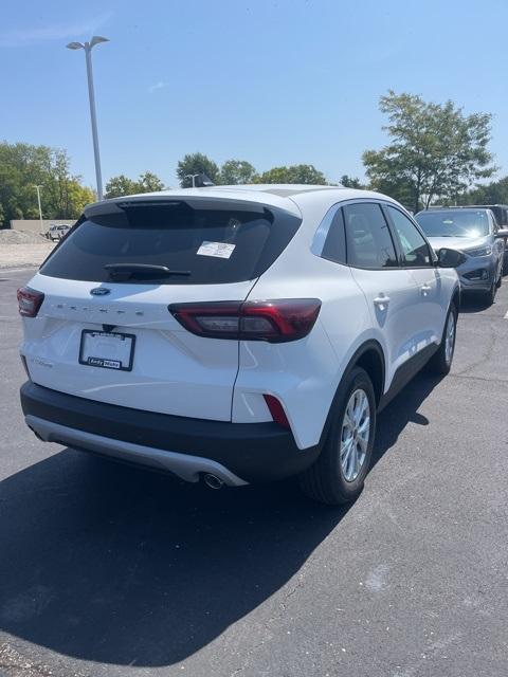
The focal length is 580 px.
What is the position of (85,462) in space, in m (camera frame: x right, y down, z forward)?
(-1.18, 0.87, 4.04)

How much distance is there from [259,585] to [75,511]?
1.29 metres

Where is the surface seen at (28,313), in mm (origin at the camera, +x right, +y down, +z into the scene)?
(-1260, -139, 3230)

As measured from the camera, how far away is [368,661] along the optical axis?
224 cm

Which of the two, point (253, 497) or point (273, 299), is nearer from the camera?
point (273, 299)

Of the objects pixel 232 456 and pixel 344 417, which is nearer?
pixel 232 456

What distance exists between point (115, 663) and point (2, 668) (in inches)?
17.2

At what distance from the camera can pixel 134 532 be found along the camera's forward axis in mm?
3174

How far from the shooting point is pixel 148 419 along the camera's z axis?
8.99ft

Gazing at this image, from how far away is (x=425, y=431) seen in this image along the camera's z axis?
4574 mm

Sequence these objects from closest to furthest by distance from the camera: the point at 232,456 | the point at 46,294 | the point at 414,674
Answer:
the point at 414,674
the point at 232,456
the point at 46,294

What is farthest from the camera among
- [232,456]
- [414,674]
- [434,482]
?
[434,482]

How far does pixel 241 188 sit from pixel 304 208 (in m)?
0.50

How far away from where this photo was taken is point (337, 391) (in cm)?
296

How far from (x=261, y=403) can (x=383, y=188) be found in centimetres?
3032

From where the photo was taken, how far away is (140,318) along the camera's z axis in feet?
8.82

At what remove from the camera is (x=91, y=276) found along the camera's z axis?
300cm

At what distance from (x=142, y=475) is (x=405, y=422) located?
7.21 ft

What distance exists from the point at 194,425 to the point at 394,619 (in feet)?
3.91

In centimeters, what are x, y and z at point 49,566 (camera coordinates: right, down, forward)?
(-102, 113, 287)

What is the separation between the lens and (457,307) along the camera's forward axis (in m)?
6.32

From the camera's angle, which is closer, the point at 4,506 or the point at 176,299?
the point at 176,299

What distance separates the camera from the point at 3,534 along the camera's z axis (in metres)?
3.16
